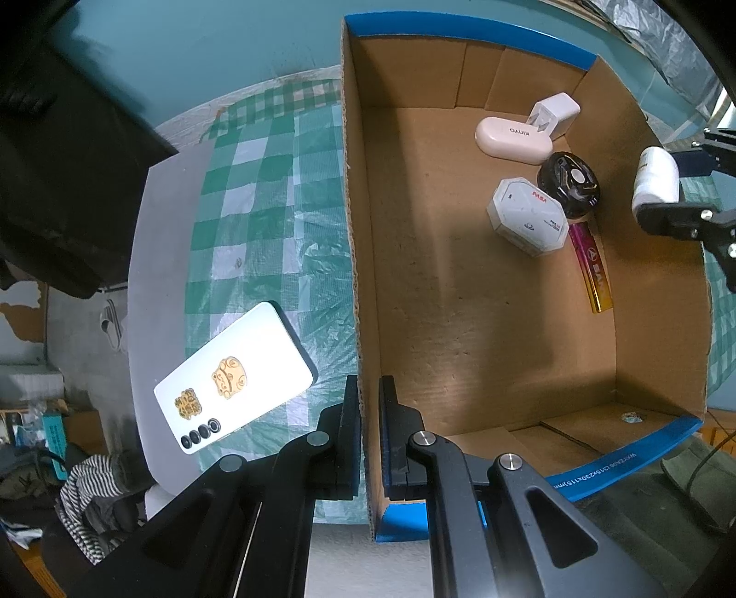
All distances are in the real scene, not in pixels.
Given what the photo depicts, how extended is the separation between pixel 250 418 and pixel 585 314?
0.978 ft

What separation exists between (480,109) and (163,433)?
0.466m

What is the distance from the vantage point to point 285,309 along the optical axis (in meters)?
0.217

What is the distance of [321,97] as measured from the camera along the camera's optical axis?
0.624 meters

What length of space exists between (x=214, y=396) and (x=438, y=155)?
288mm

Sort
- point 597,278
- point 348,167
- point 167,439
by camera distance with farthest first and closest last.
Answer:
point 167,439, point 597,278, point 348,167

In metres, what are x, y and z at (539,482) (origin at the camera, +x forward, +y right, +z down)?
(0.054, 0.046, 0.046)

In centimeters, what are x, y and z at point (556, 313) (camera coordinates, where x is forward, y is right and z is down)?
(19.5, 15.7, 0.3)

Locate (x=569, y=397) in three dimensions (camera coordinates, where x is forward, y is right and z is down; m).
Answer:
(0.186, 0.172, 0.074)

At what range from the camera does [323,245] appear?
0.721 ft

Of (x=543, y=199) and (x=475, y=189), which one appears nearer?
(x=543, y=199)

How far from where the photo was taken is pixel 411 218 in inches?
8.42

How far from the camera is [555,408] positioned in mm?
186

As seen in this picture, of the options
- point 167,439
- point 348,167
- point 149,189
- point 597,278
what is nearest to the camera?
point 348,167

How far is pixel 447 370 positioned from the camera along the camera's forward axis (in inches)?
7.84

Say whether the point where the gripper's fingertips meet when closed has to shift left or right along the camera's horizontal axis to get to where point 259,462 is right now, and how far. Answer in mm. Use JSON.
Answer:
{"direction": "left", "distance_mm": 31}

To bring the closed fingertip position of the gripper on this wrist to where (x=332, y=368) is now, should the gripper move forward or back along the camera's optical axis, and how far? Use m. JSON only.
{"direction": "forward", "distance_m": 0.079}

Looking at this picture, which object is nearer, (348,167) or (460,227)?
(348,167)

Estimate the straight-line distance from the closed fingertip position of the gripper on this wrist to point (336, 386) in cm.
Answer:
8.4

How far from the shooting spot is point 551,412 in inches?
7.30

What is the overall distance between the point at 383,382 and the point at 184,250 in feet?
0.789

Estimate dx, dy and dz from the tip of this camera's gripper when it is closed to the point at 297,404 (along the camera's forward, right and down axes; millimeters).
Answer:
(78, -53, 39)

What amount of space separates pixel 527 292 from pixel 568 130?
0.648 feet

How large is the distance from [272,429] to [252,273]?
0.430ft

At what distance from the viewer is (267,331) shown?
0.213 metres

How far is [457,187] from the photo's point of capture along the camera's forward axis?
21.4cm

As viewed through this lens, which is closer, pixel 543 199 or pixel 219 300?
pixel 543 199
